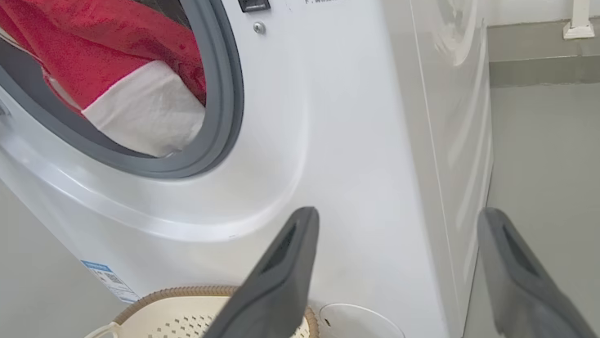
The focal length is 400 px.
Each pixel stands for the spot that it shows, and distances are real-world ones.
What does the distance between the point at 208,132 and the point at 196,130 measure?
1.86 inches

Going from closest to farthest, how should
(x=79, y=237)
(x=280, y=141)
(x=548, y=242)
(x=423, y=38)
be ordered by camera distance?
(x=423, y=38) < (x=280, y=141) < (x=548, y=242) < (x=79, y=237)

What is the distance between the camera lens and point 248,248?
1.422ft

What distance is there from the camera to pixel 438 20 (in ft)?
0.984

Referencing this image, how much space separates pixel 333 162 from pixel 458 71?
0.545 feet

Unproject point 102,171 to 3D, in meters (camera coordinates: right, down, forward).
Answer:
(-0.215, 0.002, 0.493)

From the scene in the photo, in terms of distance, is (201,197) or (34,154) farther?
(34,154)

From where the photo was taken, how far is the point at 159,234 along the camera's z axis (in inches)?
19.41

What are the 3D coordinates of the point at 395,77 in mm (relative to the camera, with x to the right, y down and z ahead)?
(57, -55, 235)

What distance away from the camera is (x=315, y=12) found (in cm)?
23.0

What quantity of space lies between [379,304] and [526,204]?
13.17 inches

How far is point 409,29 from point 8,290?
0.948 metres

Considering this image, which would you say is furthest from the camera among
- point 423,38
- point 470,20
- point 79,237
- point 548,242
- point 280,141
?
point 79,237

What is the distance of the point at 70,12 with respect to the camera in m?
0.315

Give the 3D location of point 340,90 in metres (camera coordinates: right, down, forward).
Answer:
(0.026, -0.051, 0.258)

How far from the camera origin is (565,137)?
0.655 m

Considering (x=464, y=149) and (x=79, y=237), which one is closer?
(x=464, y=149)

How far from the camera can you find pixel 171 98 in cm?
38.4

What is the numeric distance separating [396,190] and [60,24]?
275 mm

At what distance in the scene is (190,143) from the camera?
38.9 centimetres

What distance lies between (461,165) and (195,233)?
29.6cm

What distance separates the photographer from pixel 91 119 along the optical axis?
373mm

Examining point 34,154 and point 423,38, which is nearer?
point 423,38
